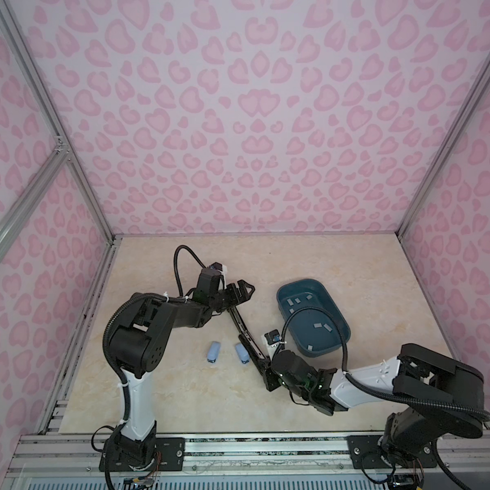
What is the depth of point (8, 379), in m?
0.747
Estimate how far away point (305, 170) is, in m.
1.057
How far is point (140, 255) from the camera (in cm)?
118.9
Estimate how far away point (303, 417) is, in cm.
80.4
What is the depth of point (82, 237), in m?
1.096
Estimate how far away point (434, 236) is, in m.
1.078
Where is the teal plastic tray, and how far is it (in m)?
(312, 330), 0.960 m
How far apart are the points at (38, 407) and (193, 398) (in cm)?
44.0
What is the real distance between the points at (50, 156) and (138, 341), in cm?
69.0
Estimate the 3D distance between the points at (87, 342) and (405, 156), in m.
1.190
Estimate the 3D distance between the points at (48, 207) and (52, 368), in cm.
48.5
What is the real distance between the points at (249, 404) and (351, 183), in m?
0.807
